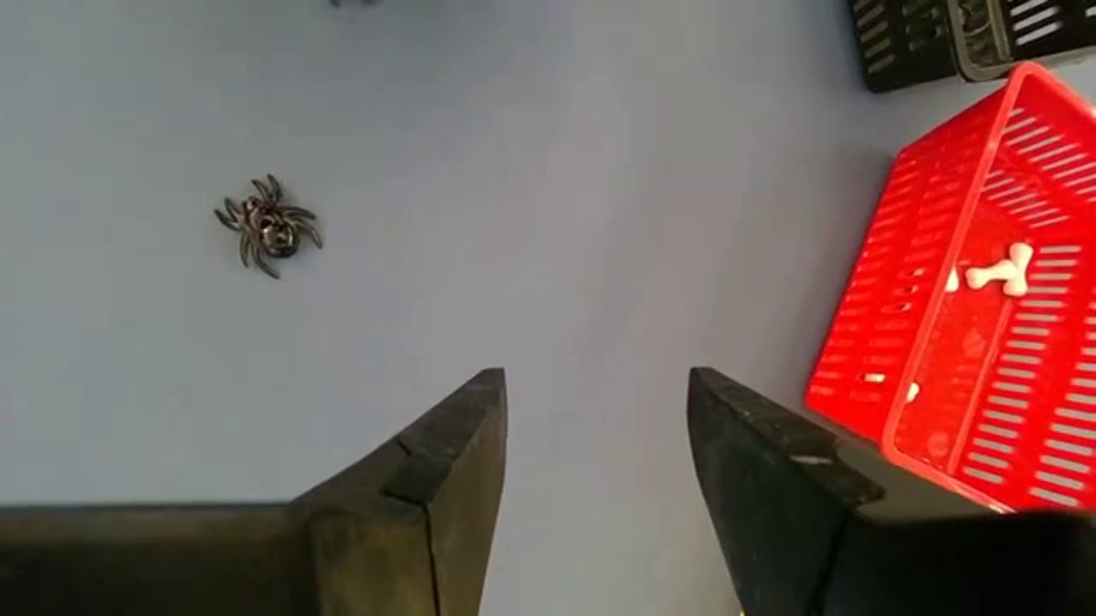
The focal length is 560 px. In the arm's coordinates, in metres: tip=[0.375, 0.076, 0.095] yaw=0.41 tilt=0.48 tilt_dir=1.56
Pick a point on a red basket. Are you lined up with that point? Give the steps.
Red basket: pixel (959, 325)
Going straight down, the gripper lands at: (519, 375)
Offset right in the picture ≈ 0.206 m
Offset up in the picture ≈ 0.022 m
Picture right, in the arm's axes = (cos(yaw), sin(yaw)) = (cos(0.41), sin(0.41)) = (0.917, 0.399)
Picture up, in the arm's axes = (-sin(yaw), cos(yaw)) = (-0.399, 0.917)
Move = offset right × picture right + offset up × picture up = 0.206 × (0.917, 0.399) + 0.022 × (-0.399, 0.917) = (0.180, 0.102) m
New position = tip + move = (0.375, 0.076) + (0.180, 0.102) = (0.555, 0.178) m
Length of the move = √(0.180² + 0.102²) = 0.207 m
Lined up (within 0.02 m)? 0.207 ≥ 0.02, so no
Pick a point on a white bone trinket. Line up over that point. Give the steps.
White bone trinket: pixel (997, 269)
Going straight down, the gripper lands at: (519, 375)
Offset right in the picture ≈ 0.224 m
Offset up in the picture ≈ 0.048 m
Picture right, in the arm's axes = (cos(yaw), sin(yaw)) = (cos(0.41), sin(0.41)) = (0.917, 0.399)
Picture up, in the arm's axes = (-sin(yaw), cos(yaw)) = (-0.399, 0.917)
Move = offset right × picture right + offset up × picture up = 0.224 × (0.917, 0.399) + 0.048 × (-0.399, 0.917) = (0.186, 0.133) m
New position = tip + move = (0.375, 0.076) + (0.186, 0.133) = (0.561, 0.209) m
Length of the move = √(0.186² + 0.133²) = 0.229 m
Lined up before the move (within 0.02 m)? 0.229 ≥ 0.02, so no
